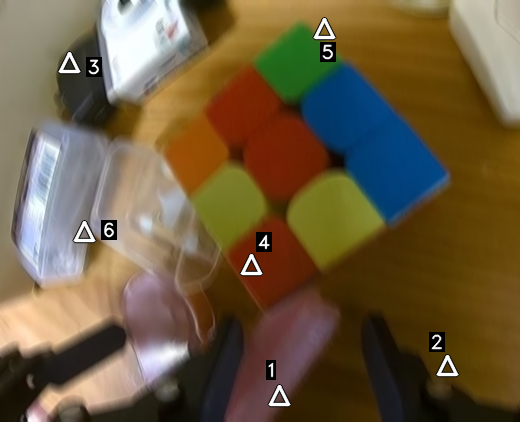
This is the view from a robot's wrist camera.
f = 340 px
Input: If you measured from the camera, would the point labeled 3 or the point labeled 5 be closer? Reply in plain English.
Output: Should be the point labeled 5.
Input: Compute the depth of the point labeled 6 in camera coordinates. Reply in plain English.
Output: That's 17.8 cm.
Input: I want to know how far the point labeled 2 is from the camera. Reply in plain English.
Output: 10.6 cm, roughly.
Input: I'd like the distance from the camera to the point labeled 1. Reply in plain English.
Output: The point labeled 1 sits about 11.0 cm away.
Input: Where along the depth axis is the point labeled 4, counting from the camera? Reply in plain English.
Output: Its depth is about 8.0 cm.
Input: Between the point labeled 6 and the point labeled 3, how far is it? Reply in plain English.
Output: My estimate is 10.5 cm.
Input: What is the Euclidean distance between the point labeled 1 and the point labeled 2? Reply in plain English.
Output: I'd say 6.6 cm.
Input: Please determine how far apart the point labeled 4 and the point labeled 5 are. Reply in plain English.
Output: Approximately 11.0 cm.
